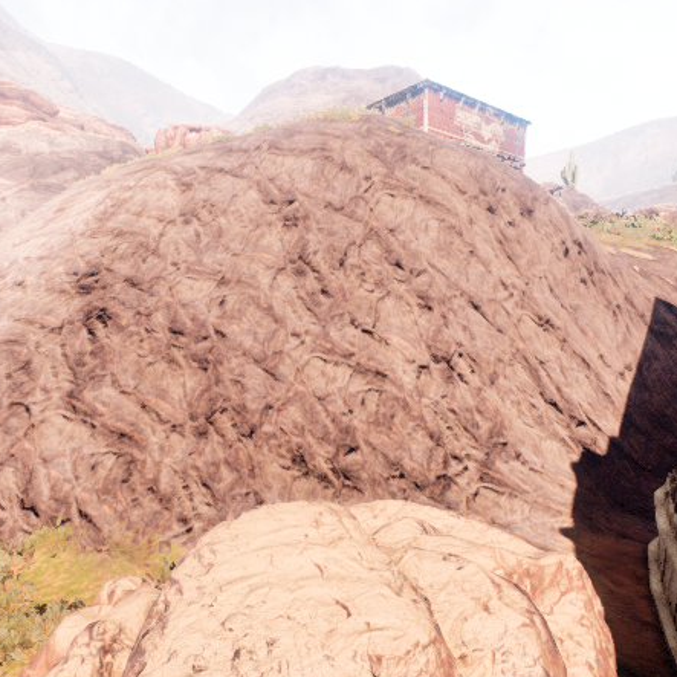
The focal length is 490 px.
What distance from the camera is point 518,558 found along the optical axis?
313 centimetres

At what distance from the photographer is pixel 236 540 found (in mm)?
2492

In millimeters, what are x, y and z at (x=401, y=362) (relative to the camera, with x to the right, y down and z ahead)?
(1099, 470, 8754)

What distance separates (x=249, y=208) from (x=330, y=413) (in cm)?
567

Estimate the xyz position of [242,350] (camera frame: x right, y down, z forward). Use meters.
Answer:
(-1.73, 0.25, 8.71)

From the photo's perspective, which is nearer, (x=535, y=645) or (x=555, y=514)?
(x=535, y=645)

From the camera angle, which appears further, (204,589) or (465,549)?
(465,549)

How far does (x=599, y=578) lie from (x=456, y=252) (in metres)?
6.57

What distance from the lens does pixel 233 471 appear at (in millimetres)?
7096

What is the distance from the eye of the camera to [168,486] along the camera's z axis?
6.88 meters

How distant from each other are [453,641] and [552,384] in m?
7.84

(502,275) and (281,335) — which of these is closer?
(281,335)

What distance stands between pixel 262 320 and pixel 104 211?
5966 millimetres

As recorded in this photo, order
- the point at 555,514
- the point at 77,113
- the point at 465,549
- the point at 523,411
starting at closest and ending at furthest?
the point at 465,549 < the point at 555,514 < the point at 523,411 < the point at 77,113

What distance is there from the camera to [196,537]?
6346 mm

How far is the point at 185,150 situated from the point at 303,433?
1040 centimetres

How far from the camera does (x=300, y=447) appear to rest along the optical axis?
24.5 feet

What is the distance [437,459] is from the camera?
7.62 metres

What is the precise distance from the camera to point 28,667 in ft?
7.38

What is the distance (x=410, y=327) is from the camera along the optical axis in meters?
9.23

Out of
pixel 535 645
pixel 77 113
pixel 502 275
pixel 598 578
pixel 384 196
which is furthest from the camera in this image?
pixel 77 113

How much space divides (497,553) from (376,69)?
84.4m

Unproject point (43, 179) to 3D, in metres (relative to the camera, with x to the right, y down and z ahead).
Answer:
(-25.92, -13.71, 43.84)
